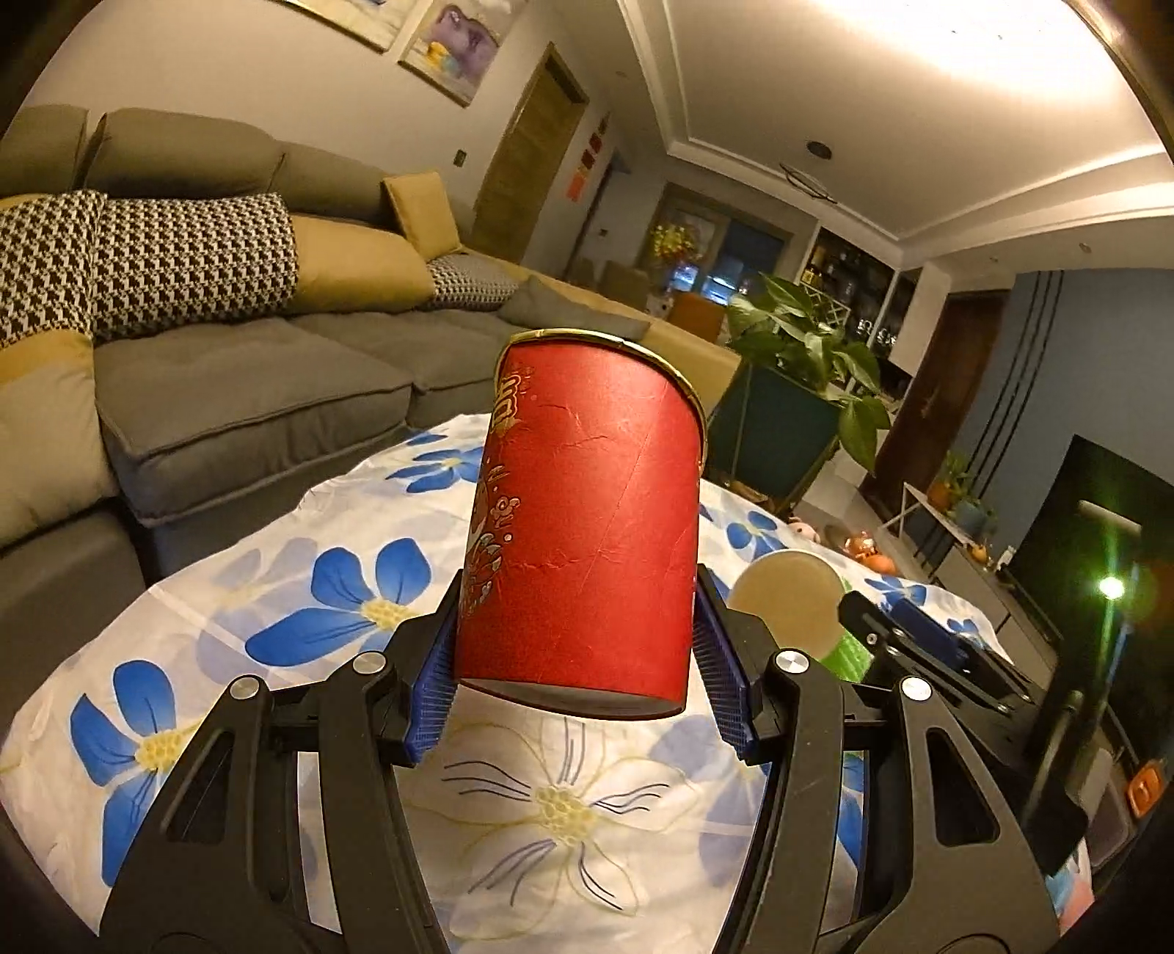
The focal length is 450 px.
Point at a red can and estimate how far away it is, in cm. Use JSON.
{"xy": [580, 558], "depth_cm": 8.4}
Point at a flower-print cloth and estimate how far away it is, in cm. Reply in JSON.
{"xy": [556, 833], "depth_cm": 11.1}
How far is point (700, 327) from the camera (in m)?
2.869
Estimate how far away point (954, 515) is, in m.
1.954
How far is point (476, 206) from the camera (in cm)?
230.8
